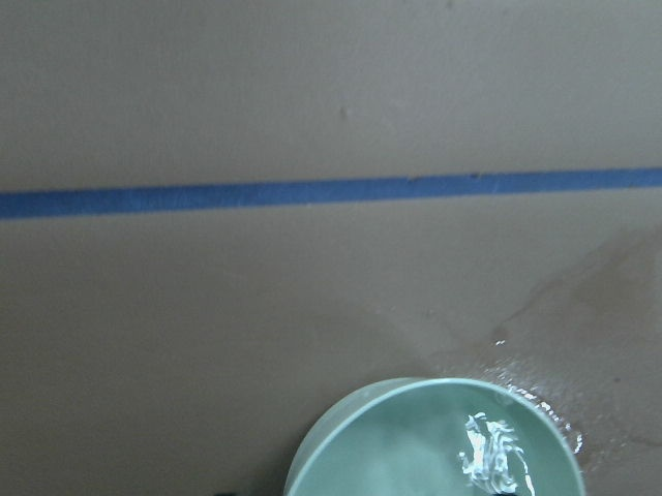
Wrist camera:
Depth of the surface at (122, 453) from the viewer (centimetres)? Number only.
18.0
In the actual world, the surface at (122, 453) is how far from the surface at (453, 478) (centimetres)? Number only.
13.5
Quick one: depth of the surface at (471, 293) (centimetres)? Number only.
21.5
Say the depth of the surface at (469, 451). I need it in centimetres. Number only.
20.7
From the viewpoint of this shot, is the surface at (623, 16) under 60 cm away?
yes
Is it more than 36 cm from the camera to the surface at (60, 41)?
no
